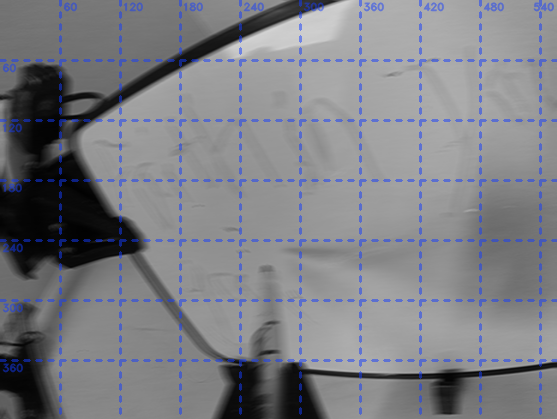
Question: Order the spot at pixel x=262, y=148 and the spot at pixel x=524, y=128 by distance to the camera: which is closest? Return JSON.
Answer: {"answer": "spot at pixel x=524, y=128"}

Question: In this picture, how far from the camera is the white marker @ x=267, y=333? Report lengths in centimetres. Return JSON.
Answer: {"answer_cm": 11}

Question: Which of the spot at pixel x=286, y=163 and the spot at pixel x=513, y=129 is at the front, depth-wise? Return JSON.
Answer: {"answer": "spot at pixel x=513, y=129"}

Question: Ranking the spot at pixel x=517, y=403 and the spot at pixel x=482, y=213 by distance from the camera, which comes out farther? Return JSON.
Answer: {"answer": "spot at pixel x=517, y=403"}

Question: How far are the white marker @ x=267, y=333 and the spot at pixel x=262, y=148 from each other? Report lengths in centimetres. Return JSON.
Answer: {"answer_cm": 7}

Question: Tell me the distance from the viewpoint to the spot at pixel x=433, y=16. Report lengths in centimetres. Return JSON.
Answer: {"answer_cm": 8}

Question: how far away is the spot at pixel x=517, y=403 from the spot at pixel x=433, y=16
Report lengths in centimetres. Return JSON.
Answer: {"answer_cm": 23}

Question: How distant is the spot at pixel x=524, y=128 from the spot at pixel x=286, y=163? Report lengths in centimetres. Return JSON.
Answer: {"answer_cm": 9}

